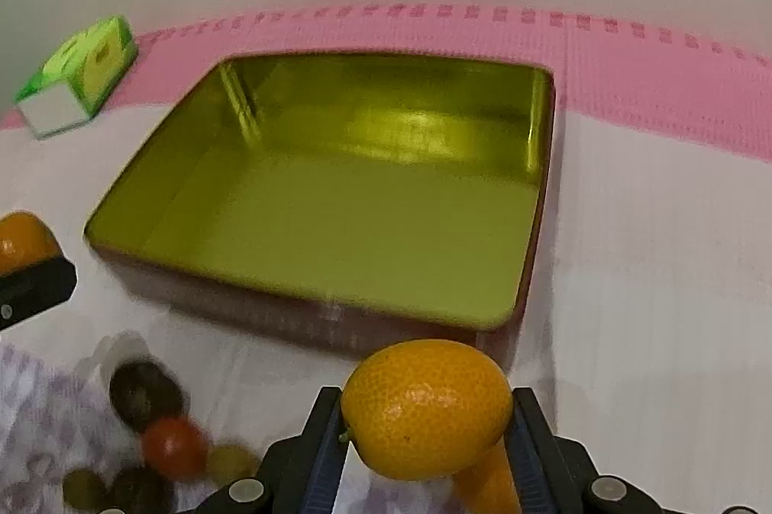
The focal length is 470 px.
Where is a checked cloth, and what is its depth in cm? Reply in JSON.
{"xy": [770, 372], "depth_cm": 17.6}
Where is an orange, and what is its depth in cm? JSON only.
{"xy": [489, 486], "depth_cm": 14.4}
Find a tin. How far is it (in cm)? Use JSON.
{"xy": [336, 219], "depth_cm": 25.4}
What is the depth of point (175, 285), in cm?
19.8
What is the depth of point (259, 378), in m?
0.202
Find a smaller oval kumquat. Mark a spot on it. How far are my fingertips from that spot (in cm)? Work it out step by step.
Where the fingertips would meet: pixel (429, 410), depth ≈ 12.9 cm
Smaller oval kumquat: pixel (425, 407), depth ≈ 9.7 cm
Forward = object depth - fingertip depth = 9.7 - 12.9 = -3.2 cm
Right of the fingertips ≈ -0.1 cm
Down from the fingertips ≈ -1.0 cm
Total distance = √(forward² + right² + down²) = √((-3.2)² + (-0.1)² + (-1.0)²) = 3.4 cm
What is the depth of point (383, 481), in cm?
17.1
